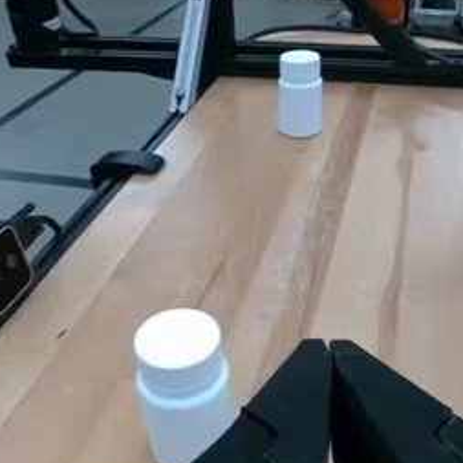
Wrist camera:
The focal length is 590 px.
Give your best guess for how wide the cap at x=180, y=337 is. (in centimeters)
3.4 cm

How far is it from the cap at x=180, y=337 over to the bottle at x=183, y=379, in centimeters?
1.7 cm

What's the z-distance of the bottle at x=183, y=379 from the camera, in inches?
9.3 in

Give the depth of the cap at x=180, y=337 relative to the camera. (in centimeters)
24.1 cm

